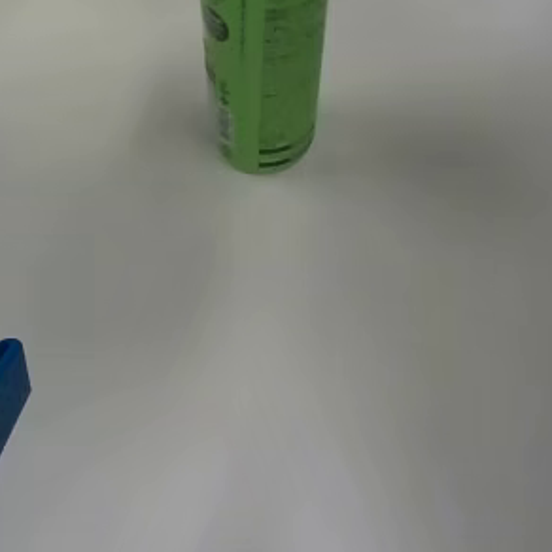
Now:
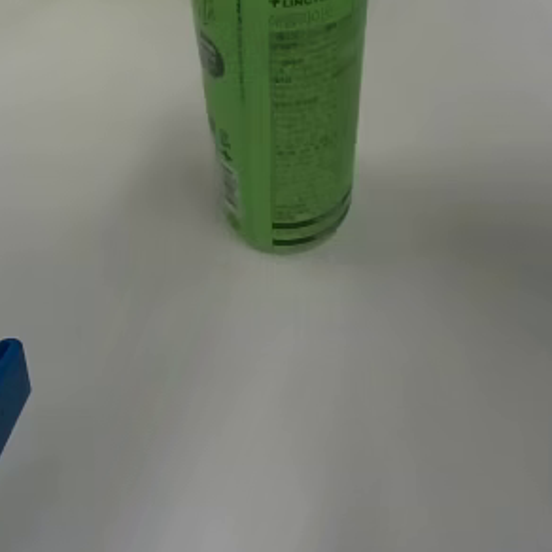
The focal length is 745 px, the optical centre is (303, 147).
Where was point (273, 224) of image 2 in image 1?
[259, 151]
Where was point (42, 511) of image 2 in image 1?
[111, 371]
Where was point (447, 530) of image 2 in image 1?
[405, 355]
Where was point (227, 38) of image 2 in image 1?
[233, 13]
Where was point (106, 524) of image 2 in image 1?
[161, 375]
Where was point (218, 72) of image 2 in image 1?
[223, 38]
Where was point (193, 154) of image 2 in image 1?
[183, 101]
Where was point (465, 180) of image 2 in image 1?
[400, 109]
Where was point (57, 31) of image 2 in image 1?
[49, 3]
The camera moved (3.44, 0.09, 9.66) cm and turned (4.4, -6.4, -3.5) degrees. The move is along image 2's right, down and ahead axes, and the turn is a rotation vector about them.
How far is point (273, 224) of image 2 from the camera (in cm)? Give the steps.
Same point in image 1: (259, 151)
Lens distortion: small
Without the rotation = (259, 151) rotated by (-4.4, 6.4, 3.5) degrees = (340, 208)
Parallax in x = 340 - 273 = 67 px
Pixels from centre = 340 - 303 = 37 px
Depth = (focal length * move right - pixels from centre * move ahead) / parallax = (745 * 3.44 - 37 * 9.66) / 67 = (2562.8 - 357.42) / 67 = 2205.38 / 67 = 32.9 cm
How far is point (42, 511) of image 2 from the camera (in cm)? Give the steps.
Same point in image 1: (111, 371)
Lens distortion: small
Without the rotation = (111, 371) rotated by (-4.4, 6.4, 3.5) degrees = (179, 419)
Parallax in x = 179 - 42 = 137 px
Pixels from centre = 179 - 303 = -124 px
Depth = (focal length * move right - pixels from centre * move ahead) / parallax = (745 * 3.44 - (-124) * 9.66) / 137 = (2562.8 - (-1197.84)) / 137 = 3760.64 / 137 = 27.4 cm
